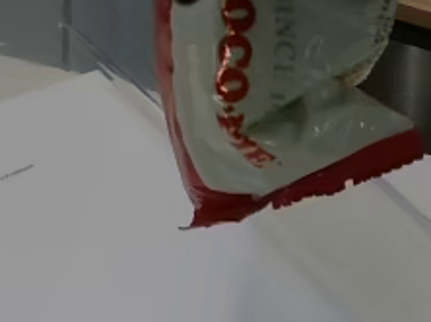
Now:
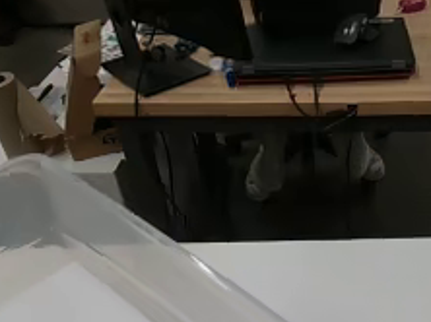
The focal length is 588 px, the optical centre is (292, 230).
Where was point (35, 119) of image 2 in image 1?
out of view
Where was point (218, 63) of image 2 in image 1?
out of view
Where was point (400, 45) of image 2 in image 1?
out of view
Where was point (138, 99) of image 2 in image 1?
out of view
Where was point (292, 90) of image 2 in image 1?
out of view
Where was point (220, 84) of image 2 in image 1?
out of view
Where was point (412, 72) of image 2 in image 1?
out of view
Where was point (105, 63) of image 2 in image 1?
out of view
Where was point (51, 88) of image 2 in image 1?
out of view
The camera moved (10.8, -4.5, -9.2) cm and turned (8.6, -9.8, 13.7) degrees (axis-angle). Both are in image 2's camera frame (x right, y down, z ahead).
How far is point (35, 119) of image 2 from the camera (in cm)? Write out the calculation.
In image 1: out of view, so can't triangulate
Depth by eye ~ 138.1 cm
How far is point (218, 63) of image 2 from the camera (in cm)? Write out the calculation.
In image 1: out of view, so can't triangulate
Depth by eye ~ 127.8 cm
